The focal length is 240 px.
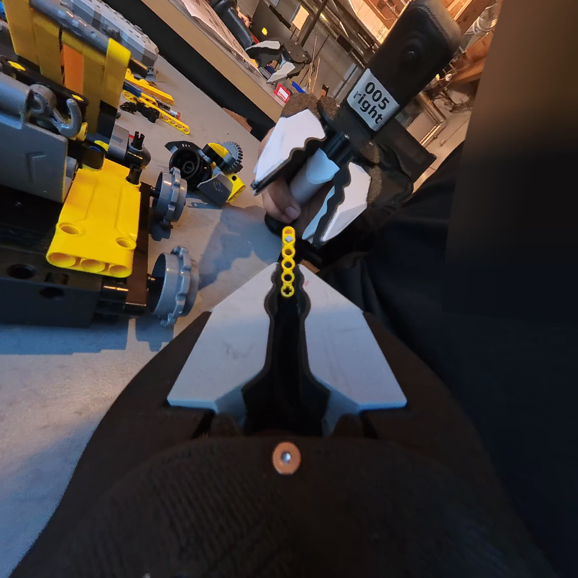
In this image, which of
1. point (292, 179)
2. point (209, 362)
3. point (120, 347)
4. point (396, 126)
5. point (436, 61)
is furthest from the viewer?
point (396, 126)

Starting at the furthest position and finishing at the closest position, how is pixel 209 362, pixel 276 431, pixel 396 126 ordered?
pixel 396 126
pixel 276 431
pixel 209 362

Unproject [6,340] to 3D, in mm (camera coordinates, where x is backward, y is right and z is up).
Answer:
(-87, -101, -19)

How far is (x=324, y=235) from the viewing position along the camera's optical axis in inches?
5.70

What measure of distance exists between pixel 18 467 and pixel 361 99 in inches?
11.69

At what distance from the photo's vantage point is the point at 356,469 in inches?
1.90

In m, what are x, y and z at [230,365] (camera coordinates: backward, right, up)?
(-0.074, -0.018, -0.023)

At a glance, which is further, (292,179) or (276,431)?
(292,179)

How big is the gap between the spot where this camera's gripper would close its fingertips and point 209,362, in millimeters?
90

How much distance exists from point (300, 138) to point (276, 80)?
69.0 cm

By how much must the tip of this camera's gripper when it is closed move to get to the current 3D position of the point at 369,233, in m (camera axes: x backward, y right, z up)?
(-0.179, 0.110, 0.061)

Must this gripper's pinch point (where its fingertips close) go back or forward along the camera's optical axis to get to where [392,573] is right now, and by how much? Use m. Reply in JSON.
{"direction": "back", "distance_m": 0.115}

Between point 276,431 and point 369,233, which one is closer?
point 276,431

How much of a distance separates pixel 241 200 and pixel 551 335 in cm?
28.6

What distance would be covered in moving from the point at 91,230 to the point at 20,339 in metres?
0.05

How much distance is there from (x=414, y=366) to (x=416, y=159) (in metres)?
1.43

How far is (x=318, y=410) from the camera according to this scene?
0.07 meters

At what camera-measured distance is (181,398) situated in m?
0.07

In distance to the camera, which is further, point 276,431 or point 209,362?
point 276,431

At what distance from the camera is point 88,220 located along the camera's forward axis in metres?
0.09

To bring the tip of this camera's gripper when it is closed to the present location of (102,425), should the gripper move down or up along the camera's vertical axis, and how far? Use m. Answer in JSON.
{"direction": "down", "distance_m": 0.048}

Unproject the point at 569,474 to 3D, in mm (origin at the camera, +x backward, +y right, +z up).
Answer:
(-120, 139, -92)

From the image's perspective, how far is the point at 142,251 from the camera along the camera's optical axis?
0.391 feet

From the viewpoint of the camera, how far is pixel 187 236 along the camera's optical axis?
18.5 centimetres

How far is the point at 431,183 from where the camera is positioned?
0.886 feet

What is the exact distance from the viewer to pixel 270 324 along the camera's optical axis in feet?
0.30

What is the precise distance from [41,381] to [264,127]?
65.1 centimetres
